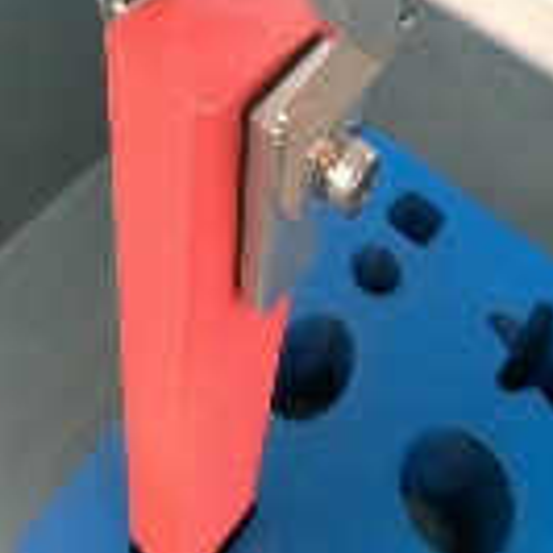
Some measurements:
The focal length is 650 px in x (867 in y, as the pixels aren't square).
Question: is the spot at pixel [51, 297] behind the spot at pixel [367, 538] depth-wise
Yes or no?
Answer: Yes.

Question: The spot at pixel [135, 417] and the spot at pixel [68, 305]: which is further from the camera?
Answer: The spot at pixel [68, 305].

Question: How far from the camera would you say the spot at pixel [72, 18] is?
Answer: Approximately 0.335 metres.

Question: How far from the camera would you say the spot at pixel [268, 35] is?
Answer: Approximately 0.117 metres.

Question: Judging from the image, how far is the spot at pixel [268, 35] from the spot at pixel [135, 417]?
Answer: Approximately 0.085 metres.

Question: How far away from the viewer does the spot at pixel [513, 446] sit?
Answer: Approximately 0.259 metres.

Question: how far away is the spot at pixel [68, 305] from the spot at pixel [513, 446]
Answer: Approximately 0.213 metres.

